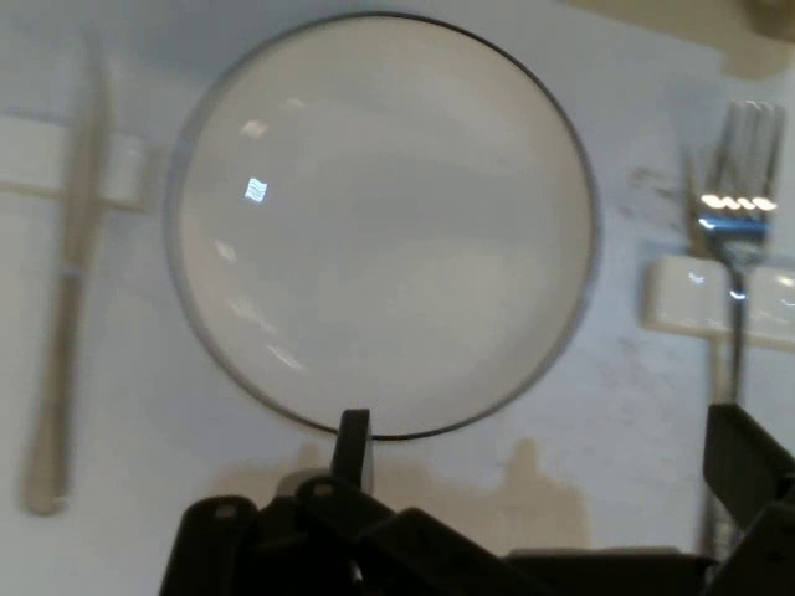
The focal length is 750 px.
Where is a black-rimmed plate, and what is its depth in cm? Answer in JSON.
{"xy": [378, 225], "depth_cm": 34.7}
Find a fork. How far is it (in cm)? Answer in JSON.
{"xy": [735, 247], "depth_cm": 33.1}
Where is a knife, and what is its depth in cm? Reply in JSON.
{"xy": [68, 284], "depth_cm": 35.7}
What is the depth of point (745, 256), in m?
0.330
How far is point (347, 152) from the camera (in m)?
0.349
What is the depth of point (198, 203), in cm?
33.3
